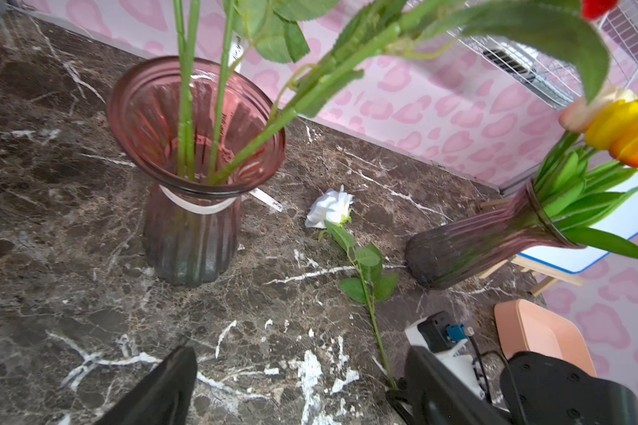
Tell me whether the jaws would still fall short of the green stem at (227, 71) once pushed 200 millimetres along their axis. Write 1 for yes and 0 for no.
0
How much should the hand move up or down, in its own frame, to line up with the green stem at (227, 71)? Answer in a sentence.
The up/down offset of the green stem at (227, 71) from the tool axis, in the tool frame, is 93 millimetres up.
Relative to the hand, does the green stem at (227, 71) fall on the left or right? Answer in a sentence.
The lateral correction needed for the green stem at (227, 71) is to the left.
